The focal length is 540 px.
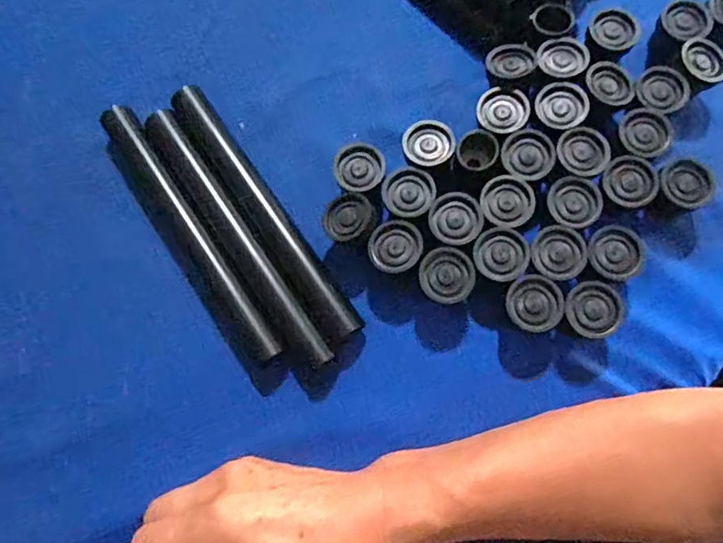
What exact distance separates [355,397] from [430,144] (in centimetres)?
17.9

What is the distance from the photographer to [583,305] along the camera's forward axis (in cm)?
32.9

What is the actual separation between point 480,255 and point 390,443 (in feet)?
0.454

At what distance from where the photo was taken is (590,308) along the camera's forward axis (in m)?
0.329

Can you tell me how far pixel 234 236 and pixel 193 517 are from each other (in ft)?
0.588

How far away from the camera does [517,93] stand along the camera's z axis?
0.361 m

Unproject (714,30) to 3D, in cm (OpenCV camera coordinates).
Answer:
(25.2, -17.2, 36.0)

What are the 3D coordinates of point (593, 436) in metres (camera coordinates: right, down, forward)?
(0.125, 0.089, 0.285)

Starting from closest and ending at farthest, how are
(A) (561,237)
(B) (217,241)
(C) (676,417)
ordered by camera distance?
(C) (676,417) → (A) (561,237) → (B) (217,241)

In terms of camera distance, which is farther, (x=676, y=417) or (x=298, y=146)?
(x=298, y=146)

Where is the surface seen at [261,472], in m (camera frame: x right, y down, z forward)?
(-0.052, 0.106, 0.293)

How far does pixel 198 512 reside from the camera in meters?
0.268

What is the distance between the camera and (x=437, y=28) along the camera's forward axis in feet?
1.349

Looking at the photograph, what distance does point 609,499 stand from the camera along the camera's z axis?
276 millimetres

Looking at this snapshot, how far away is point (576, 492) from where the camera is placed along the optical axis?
27.9 cm

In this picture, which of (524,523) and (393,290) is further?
(393,290)

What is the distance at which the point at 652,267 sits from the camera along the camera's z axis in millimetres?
364

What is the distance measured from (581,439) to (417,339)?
0.122 meters

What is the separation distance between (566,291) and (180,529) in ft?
0.817

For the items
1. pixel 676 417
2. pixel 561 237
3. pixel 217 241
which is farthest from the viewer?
pixel 217 241

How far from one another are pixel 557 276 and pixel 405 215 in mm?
105

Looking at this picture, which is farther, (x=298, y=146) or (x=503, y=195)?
(x=298, y=146)

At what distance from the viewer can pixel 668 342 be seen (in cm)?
34.8
